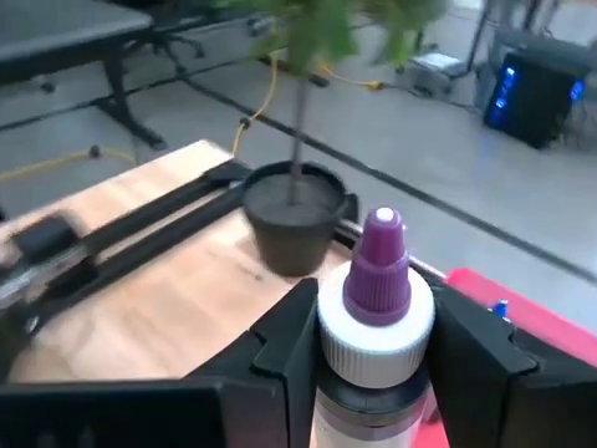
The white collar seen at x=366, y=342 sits 0.084 m from the camera.
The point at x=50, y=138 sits 2.352 m from the camera.
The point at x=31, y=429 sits 0.038 m from the camera.
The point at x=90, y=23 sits 0.742 m from the camera.
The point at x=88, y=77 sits 2.981 m from the camera.
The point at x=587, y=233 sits 1.798 m from the camera.
